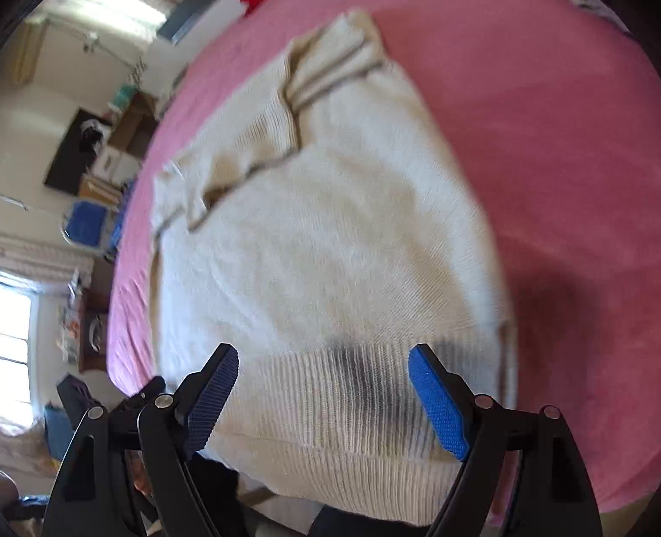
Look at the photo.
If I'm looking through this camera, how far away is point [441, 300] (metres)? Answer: 0.135 m.
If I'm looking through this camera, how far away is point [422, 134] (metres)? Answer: 0.162 m.
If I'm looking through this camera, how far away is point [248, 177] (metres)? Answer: 0.237 m.
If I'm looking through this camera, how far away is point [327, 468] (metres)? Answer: 0.134 m.
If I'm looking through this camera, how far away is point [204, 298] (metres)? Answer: 0.222 m.
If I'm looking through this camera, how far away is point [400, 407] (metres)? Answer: 0.129 m.
